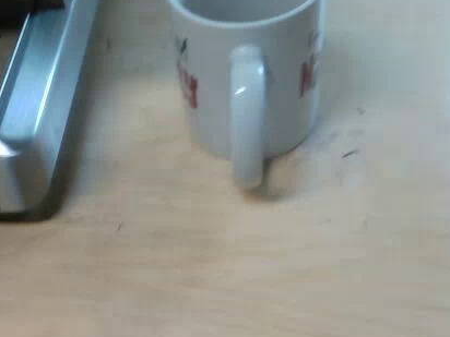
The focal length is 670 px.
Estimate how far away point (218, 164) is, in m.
0.396
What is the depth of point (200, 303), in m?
0.341
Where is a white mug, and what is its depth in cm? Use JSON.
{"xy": [249, 40], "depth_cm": 32.1}
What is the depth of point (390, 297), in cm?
33.0
